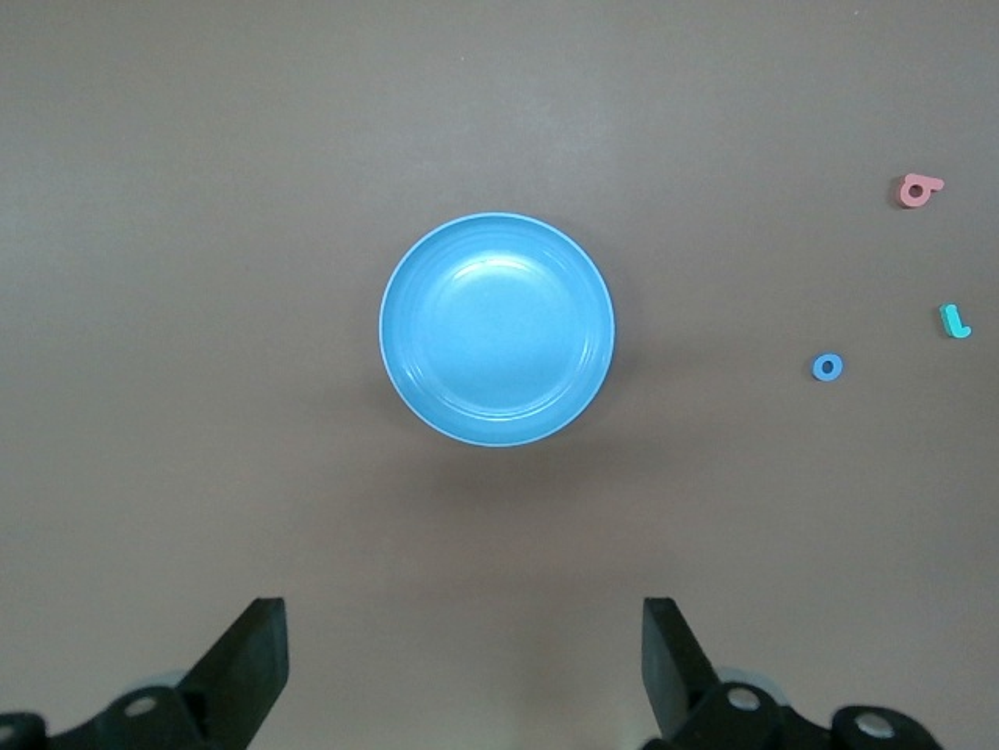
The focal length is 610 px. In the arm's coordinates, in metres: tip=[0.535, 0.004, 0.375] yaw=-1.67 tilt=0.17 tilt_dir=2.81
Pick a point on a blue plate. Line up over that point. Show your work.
Blue plate: at (497, 313)
Where the gripper would land: (509, 344)
Gap right in the image: about -0.010 m
Gap up in the image: about 0.027 m
Image right, in the arm's axes = (cos(yaw), sin(yaw)) = (cos(-1.67), sin(-1.67)) = (-0.099, -0.995)
Image up, in the arm's axes = (-sin(yaw), cos(yaw)) = (0.995, -0.099)
Move = gap right * image right + gap up * image up = -0.010 * (-0.099, -0.995) + 0.027 * (0.995, -0.099) = (0.028, 0.007) m
Goal = tip + move = (0.535, 0.004) + (0.028, 0.007) = (0.563, 0.011) m
Length of the move = sqrt(0.028^2 + 0.007^2) = 0.029 m
Lined up already (within 0.02 m)? 0.029 >= 0.02, so no
